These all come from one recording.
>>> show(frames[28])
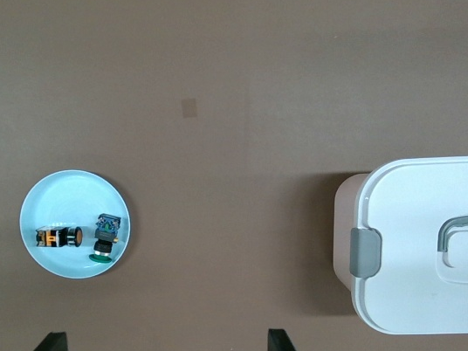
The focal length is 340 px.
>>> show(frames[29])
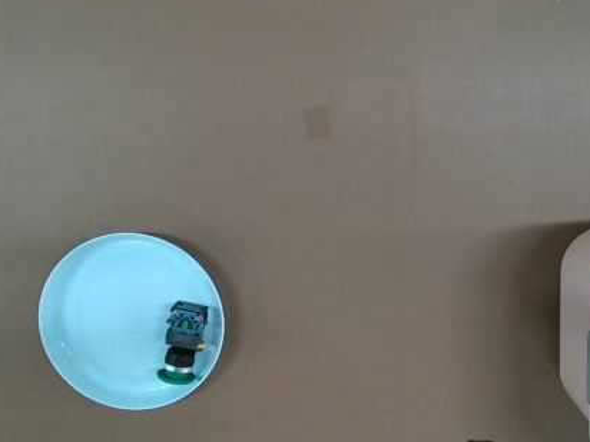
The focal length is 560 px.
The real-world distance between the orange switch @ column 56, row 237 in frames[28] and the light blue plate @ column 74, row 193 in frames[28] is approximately 8.0 cm.
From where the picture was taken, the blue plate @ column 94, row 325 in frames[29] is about 56.6 cm away.
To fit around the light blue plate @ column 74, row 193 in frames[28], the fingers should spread 18.5 cm.
